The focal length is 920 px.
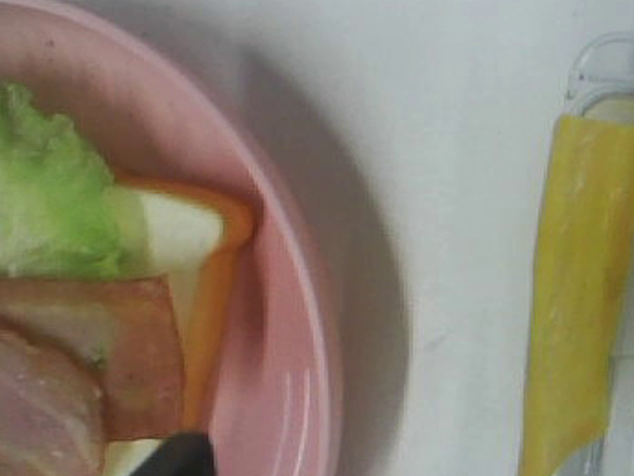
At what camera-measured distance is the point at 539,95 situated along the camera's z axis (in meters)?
0.234

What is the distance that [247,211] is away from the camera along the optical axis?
251 mm

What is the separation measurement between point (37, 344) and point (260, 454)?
0.067 metres

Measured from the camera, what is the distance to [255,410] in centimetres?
26.3

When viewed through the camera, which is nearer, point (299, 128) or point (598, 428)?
point (598, 428)

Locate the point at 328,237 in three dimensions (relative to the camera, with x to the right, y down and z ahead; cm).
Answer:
(0.3, 0.0, 25.7)

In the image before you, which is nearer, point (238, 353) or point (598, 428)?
point (598, 428)

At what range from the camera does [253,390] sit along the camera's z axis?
0.263 metres

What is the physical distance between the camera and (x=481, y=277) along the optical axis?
0.800 ft

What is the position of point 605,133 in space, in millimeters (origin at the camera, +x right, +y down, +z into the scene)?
(64, -23, 200)

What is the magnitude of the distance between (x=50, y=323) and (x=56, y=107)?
0.204 feet

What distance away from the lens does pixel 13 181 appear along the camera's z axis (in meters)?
0.257

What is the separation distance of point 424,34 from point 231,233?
2.88 inches

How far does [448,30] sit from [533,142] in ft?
0.121

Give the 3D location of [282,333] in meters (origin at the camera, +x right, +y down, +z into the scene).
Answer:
(-0.009, 0.026, 0.253)

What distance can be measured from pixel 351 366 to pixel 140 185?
2.97 inches

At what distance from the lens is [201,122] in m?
0.247

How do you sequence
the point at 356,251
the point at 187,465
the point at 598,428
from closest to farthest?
the point at 187,465 < the point at 598,428 < the point at 356,251

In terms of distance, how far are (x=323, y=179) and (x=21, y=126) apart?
0.080 metres

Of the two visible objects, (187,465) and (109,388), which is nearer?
(187,465)

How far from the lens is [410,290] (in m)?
0.251

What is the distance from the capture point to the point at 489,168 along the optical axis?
0.789 ft

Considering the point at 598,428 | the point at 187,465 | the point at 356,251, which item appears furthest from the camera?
the point at 356,251
